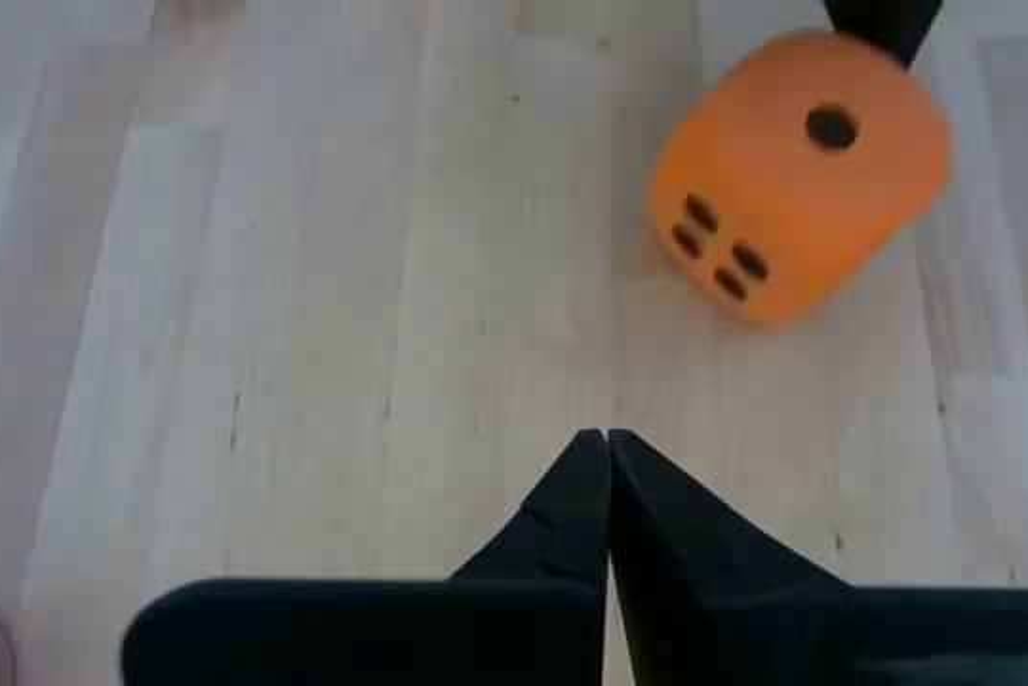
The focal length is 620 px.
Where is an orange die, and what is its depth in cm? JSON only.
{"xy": [804, 162], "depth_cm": 22.5}
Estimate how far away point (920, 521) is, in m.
0.283
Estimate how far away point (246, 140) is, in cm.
31.1
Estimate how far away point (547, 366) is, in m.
0.291
